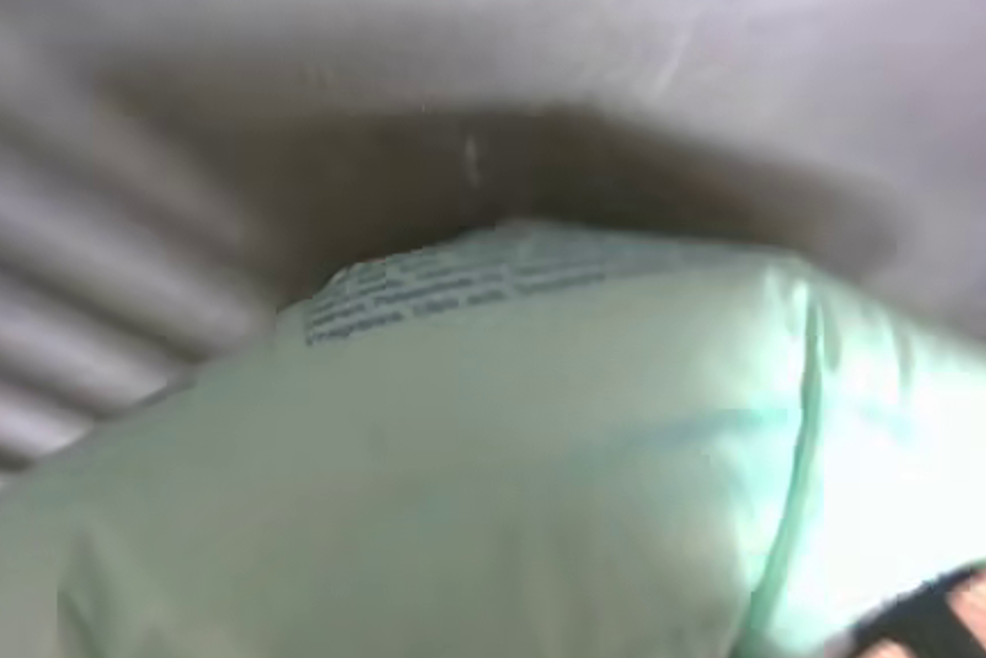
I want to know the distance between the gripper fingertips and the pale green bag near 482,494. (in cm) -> 2.3
